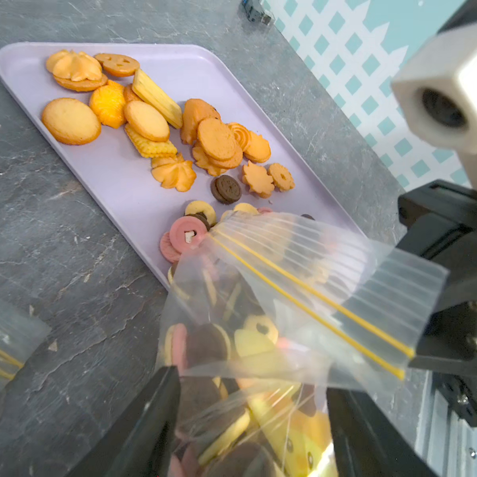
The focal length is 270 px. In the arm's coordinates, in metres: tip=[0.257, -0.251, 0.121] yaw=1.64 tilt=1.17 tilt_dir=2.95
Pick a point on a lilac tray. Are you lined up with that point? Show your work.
Lilac tray: at (142, 207)
Spot straight below the gripper: (161, 407)
Gap right in the picture ≈ -0.044 m
Gap up in the picture ≈ 0.133 m
Picture right, in the arm's axes = (cos(yaw), sin(yaw)) = (cos(1.64), sin(1.64)) = (-0.069, 0.998)
Picture up, in the arm's axes = (-sin(yaw), cos(yaw)) = (-0.998, -0.069)
Move = gap right * picture right + gap up * picture up = -0.044 * (-0.069, 0.998) + 0.133 * (-0.998, -0.069) = (-0.130, -0.053) m
New position = tip + move = (0.257, -0.251) + (-0.130, -0.053) = (0.127, -0.304) m
Distance to move = sqrt((-0.130)^2 + (-0.053)^2) = 0.140 m
Lined up (within 0.02 m)? 0.140 >= 0.02, so no
